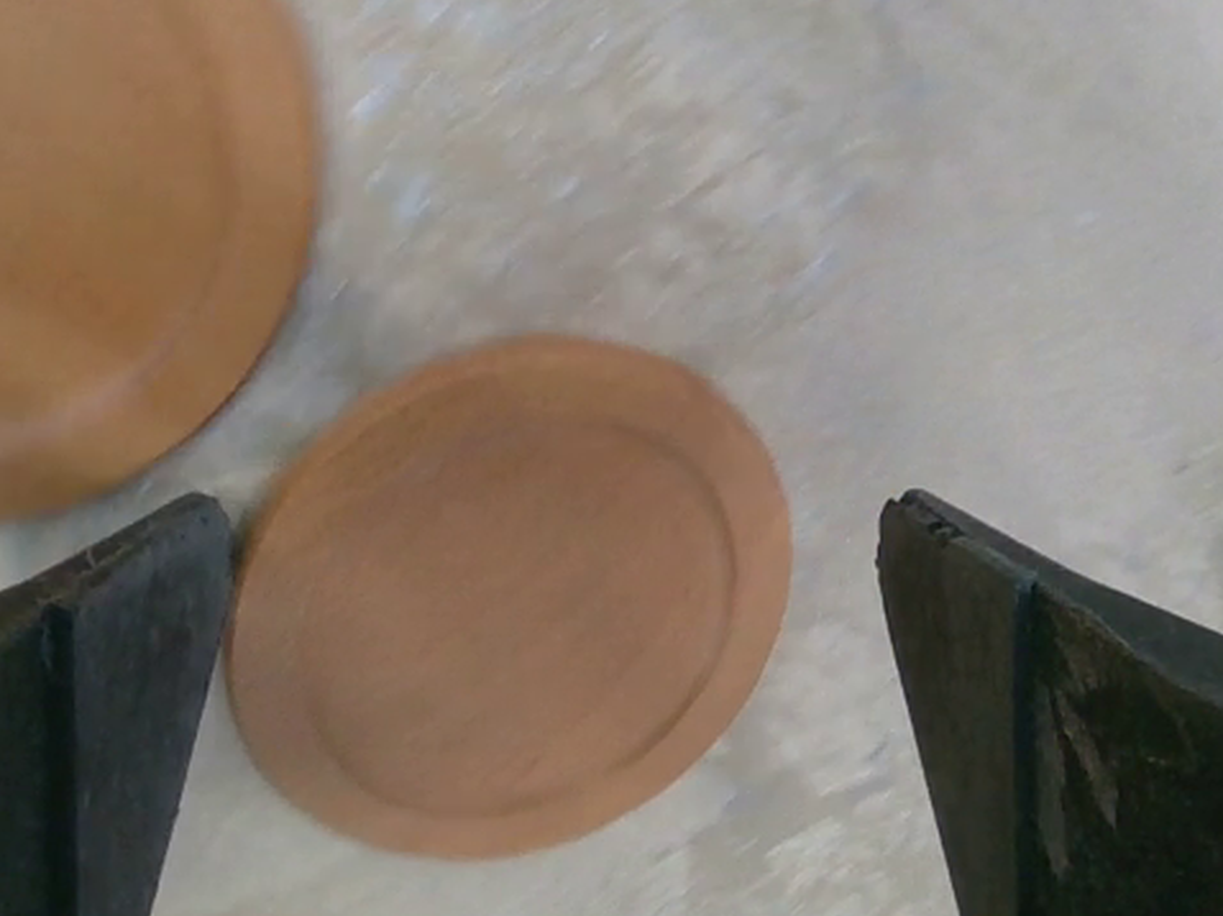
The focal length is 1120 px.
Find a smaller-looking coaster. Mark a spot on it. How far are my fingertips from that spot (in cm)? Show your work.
Where the fingertips would meet: pixel (551, 513), depth ≈ 15.0 cm
Smaller-looking coaster: pixel (507, 587), depth ≈ 16.8 cm
Ahead = object depth - fingertip depth = 16.8 - 15.0 = 1.8 cm
Right of the fingertips ≈ -0.7 cm
Down from the fingertips ≈ 1.3 cm
Distance = √(ahead² + right² + down²) = √(1.8² + (-0.7)² + 1.3²) = 2.3 cm
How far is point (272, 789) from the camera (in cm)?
17.2
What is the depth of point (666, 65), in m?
0.151
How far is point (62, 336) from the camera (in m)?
0.133
